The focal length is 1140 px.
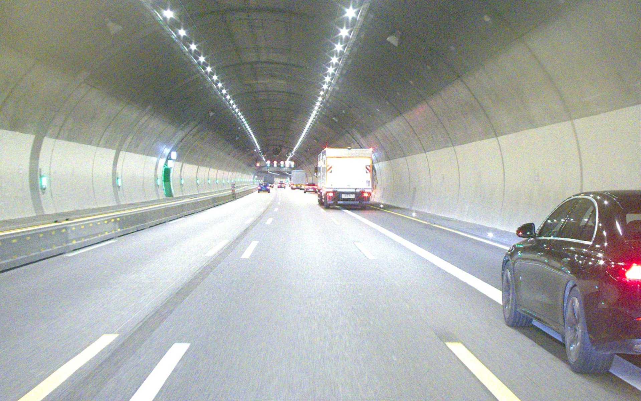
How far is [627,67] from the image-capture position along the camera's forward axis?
21975 millimetres

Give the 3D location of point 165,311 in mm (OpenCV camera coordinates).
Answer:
(-1772, 1316, 13216)

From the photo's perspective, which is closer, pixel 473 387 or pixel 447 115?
pixel 473 387

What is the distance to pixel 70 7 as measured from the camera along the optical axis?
33501 mm

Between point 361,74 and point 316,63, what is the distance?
4.45 m

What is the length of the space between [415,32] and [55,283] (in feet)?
76.4

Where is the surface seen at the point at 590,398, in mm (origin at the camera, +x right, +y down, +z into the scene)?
(1949, 1434, 8193)

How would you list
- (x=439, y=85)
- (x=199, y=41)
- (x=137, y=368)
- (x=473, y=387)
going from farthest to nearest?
1. (x=199, y=41)
2. (x=439, y=85)
3. (x=137, y=368)
4. (x=473, y=387)

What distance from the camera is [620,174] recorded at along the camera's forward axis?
24534 mm

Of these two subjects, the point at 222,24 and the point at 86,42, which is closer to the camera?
the point at 86,42

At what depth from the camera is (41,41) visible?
3465 cm

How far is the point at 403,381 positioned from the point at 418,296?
6.38 metres

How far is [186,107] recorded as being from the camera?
73.8 metres

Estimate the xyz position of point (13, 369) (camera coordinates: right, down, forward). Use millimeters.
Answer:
(-2459, 1386, 9230)

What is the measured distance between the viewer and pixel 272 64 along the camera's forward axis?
216 feet

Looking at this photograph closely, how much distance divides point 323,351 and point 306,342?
0.60m

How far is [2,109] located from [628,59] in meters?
21.6

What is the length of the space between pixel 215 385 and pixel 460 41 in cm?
2652

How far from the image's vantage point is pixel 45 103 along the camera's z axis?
1607 inches

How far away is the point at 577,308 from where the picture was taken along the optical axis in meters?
9.01

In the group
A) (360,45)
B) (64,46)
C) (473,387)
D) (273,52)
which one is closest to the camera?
(473,387)

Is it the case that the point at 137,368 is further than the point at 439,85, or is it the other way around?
the point at 439,85

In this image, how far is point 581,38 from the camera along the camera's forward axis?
77.0 ft
